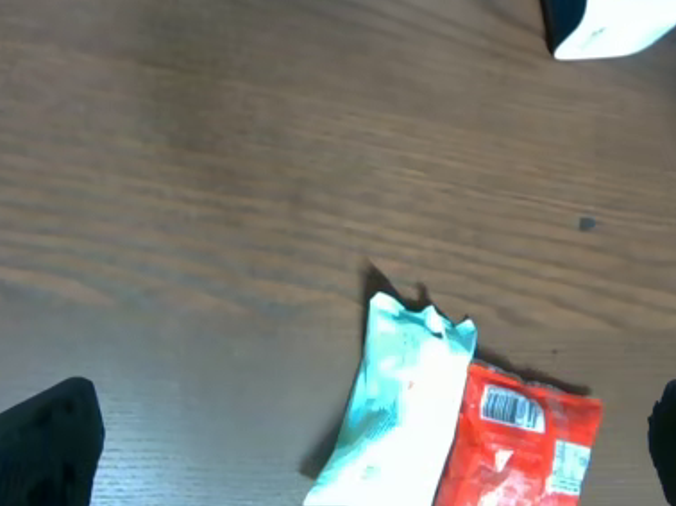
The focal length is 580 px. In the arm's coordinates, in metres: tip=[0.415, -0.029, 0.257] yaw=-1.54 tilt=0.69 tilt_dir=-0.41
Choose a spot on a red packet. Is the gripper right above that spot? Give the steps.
Red packet: at (528, 422)
Going straight down, the gripper lands at: (220, 328)
Error right in the picture ≈ 0.188 m
Error up in the picture ≈ -0.059 m
Picture right, in the arm's axes = (cos(yaw), sin(yaw)) = (cos(-1.54), sin(-1.54)) = (0.031, -1.000)
Picture up, in the arm's axes = (-sin(yaw), cos(yaw)) = (1.000, 0.031)
Move = error right × picture right + error up × picture up = 0.188 × (0.031, -1.000) + (-0.059) × (1.000, 0.031) = (-0.053, -0.190) m
Target = tip + move = (0.415, -0.029) + (-0.053, -0.190) = (0.362, -0.219) m
Distance to move = √((-0.053)² + (-0.190)²) = 0.197 m
Lined up (within 0.02 m)? 0.197 ≥ 0.02, so no
